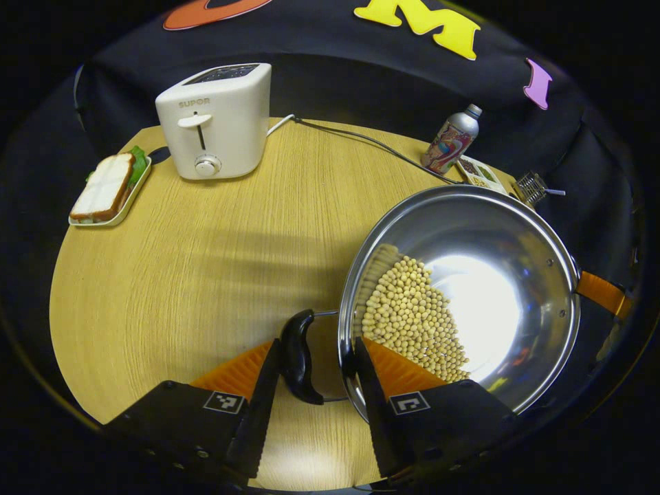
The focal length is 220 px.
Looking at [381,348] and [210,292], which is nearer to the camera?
[381,348]

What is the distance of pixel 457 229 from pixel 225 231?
0.242 meters

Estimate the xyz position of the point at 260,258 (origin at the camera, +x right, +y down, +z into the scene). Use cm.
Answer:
(-6.8, 1.2, 20.7)

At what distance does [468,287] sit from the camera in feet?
0.685

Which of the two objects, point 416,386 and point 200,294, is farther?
point 200,294

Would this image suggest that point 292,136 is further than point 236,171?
Yes

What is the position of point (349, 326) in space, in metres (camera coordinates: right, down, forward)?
(0.013, 0.057, 0.131)

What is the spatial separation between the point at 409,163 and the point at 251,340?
1.296ft

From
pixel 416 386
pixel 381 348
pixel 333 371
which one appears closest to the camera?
pixel 416 386

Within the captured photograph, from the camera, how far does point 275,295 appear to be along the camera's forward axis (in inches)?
7.60

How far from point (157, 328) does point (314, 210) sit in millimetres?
225

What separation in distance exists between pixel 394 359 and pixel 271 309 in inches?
4.72

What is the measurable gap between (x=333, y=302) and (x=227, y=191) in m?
0.190

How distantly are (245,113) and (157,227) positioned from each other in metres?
0.172

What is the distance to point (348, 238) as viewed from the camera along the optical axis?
9.60 inches

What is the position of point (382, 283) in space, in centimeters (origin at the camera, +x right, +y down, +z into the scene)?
(4.7, 3.6, 18.9)

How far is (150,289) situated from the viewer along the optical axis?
16.0cm

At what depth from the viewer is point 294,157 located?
0.972 feet

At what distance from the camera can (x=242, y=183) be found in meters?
0.250

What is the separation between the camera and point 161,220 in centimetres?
19.8

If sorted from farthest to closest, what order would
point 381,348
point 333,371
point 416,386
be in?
1. point 333,371
2. point 381,348
3. point 416,386

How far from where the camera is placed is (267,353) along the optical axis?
0.384ft

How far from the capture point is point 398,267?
0.198 meters
